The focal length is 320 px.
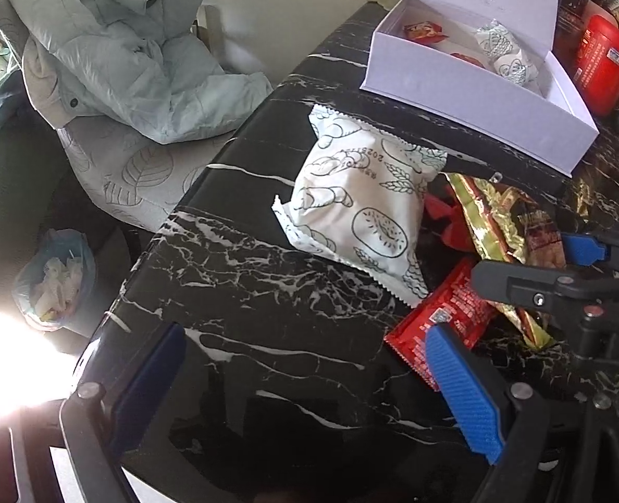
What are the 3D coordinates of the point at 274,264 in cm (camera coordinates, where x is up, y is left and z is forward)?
(-0.7, 1.9, 17.1)

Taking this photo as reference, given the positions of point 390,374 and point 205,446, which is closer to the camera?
point 205,446

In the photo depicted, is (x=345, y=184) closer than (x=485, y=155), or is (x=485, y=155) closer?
(x=345, y=184)

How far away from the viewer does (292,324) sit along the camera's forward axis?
6.10 inches

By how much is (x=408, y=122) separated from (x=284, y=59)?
64.3cm

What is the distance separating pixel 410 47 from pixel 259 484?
0.992 ft

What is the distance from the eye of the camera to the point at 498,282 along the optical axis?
0.125 meters

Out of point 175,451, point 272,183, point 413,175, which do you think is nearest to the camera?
point 175,451

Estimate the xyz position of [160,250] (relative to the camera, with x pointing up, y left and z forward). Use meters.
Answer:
(0.000, 0.086, 0.171)

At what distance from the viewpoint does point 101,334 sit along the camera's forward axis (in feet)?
0.472

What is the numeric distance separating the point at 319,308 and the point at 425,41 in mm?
340

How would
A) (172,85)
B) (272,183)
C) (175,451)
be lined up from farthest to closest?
(172,85) → (272,183) → (175,451)

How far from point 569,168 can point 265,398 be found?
31.5 centimetres

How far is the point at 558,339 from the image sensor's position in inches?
5.94

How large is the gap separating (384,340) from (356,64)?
273 mm

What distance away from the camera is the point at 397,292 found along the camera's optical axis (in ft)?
0.494

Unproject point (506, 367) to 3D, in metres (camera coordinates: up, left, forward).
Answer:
(-0.066, -0.109, 0.145)

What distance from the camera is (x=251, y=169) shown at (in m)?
0.205

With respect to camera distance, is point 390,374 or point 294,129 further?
point 294,129

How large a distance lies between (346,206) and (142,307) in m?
0.118

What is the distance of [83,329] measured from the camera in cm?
69.6

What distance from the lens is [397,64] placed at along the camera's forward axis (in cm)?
22.8

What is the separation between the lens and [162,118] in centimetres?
54.0
